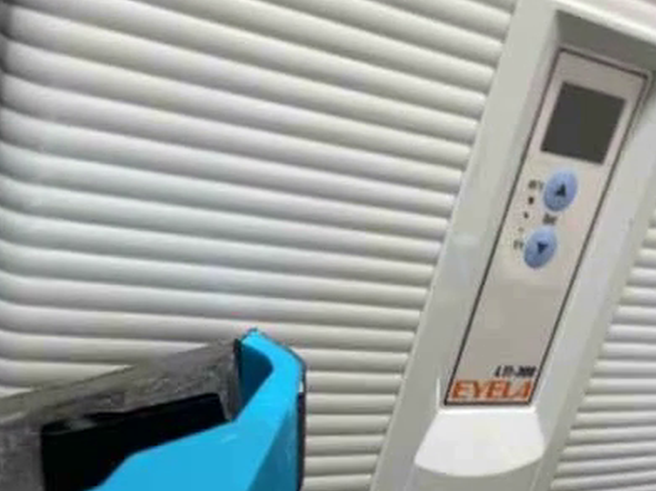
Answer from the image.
Measured in 3D, the distance from pixel (171, 134) to pixel (338, 227) is 5 cm.
Measured in 3D, the distance from the ridged door located at (230, 134) to pixel (505, 74) is 7 cm.
Measured in 3D, the distance from pixel (643, 342) to pixel (547, 397) is 4 cm.
Measured in 3D, the distance from pixel (32, 133) to pixel (291, 143) is 6 cm.
As far as I can tell, the ridged door located at (230, 134) is 17 cm from the camera.
Pixel (505, 74) appears at a camera distance of 20 cm.
